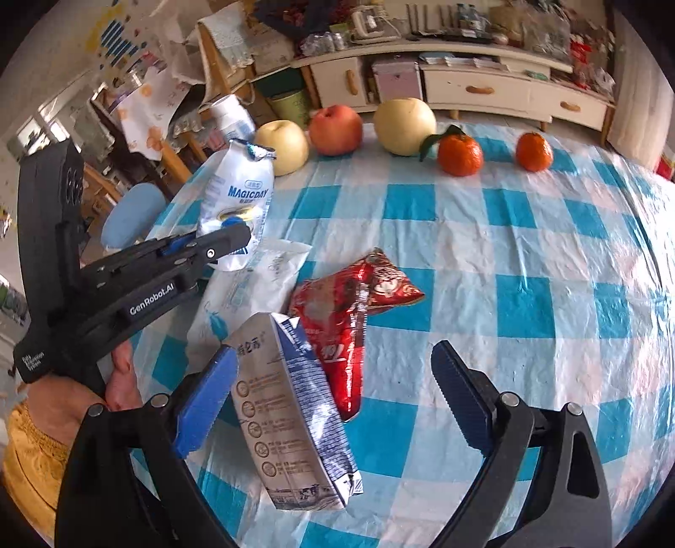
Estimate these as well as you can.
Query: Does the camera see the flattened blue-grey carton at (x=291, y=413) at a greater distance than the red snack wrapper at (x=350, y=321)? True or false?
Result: false
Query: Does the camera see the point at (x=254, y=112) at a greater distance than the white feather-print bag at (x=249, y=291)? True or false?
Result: true
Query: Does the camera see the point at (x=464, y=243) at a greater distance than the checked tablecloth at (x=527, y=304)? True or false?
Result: true
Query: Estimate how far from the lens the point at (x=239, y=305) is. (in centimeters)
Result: 21.5 centimeters
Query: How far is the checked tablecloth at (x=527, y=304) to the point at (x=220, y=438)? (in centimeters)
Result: 29.0 centimeters
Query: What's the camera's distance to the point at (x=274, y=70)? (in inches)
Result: 42.6 inches
